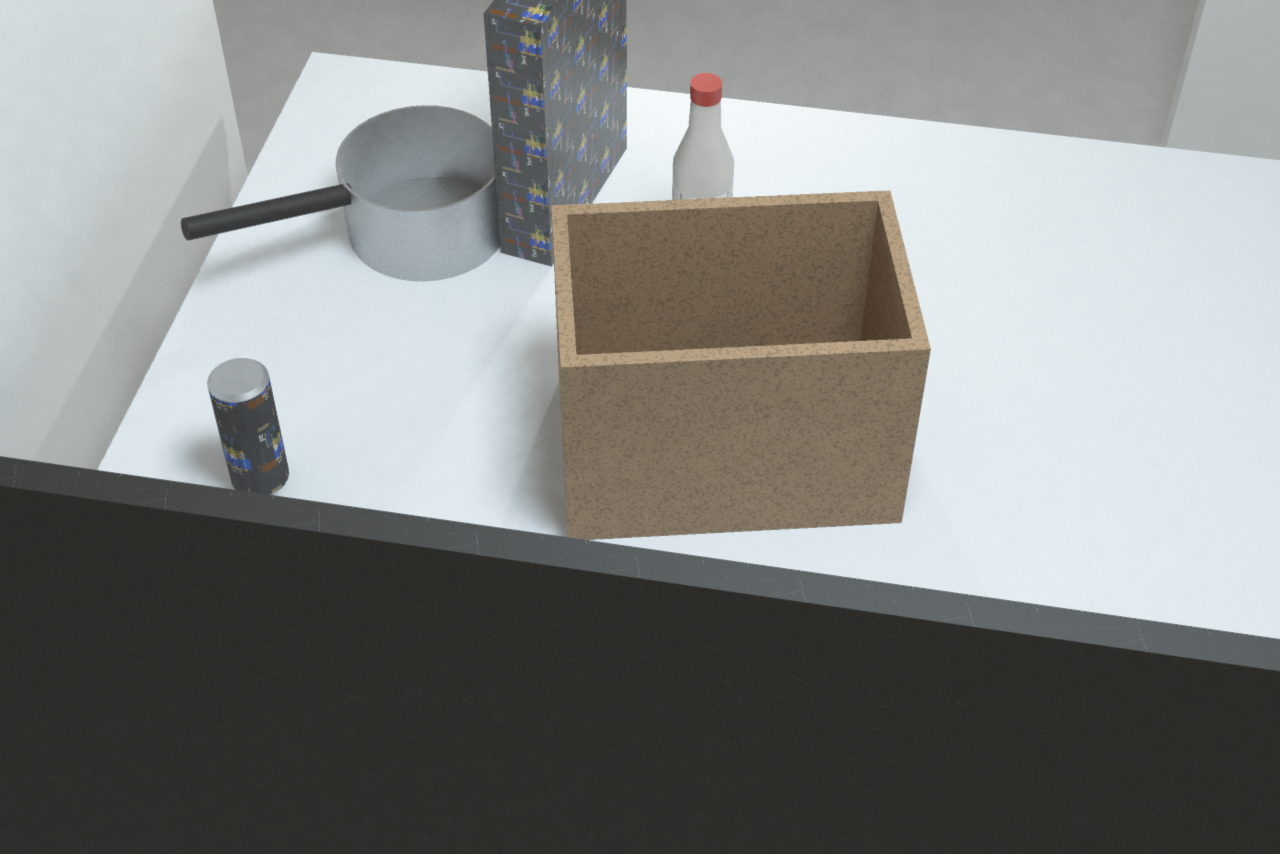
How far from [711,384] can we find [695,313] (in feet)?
0.693

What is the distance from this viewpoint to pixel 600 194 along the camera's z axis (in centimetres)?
194.1

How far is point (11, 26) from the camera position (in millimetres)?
1642

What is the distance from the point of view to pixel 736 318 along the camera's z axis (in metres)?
1.690

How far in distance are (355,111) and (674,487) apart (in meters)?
0.710

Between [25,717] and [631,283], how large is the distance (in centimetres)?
70.2

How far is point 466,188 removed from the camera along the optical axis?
6.370ft

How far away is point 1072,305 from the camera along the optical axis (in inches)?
71.87

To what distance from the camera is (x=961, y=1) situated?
3.617 meters

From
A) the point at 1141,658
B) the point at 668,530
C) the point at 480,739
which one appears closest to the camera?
the point at 1141,658

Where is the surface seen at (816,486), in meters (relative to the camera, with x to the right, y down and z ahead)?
(0.154, 0.052, 1.586)

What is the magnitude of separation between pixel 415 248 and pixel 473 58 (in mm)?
1755

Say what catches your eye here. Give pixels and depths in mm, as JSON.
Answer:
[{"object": "box", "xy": [553, 110], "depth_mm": 1739}, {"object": "pot", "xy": [399, 177], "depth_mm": 1945}]

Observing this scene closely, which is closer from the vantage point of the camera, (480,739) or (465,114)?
(480,739)

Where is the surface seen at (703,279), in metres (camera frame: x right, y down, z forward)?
(0.058, -0.134, 1.651)

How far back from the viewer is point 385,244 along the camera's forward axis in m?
1.818

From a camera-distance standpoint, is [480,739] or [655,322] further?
[655,322]

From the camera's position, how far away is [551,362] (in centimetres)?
176.9
